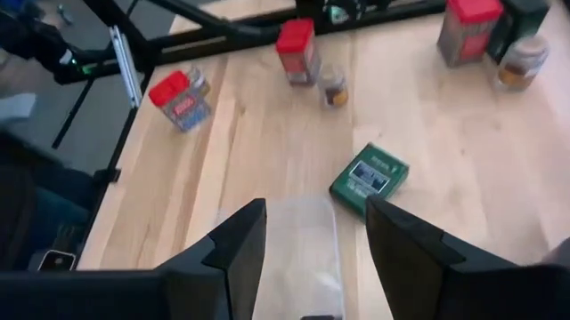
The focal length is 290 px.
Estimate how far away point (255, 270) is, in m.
0.086
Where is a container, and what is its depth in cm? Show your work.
Pixel: (472, 16)
Opposite edges: (443, 26), (489, 36)
Span in the image = √((489 − 443)² + (36 − 26)²) = 47 px
Physical span ≈ 6.0 cm
Distance from the camera = focal length × physical span ÷ span in the image = 290 × 6.0 ÷ 47 = 37.0 cm
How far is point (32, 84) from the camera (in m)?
2.629
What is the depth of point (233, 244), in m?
0.069
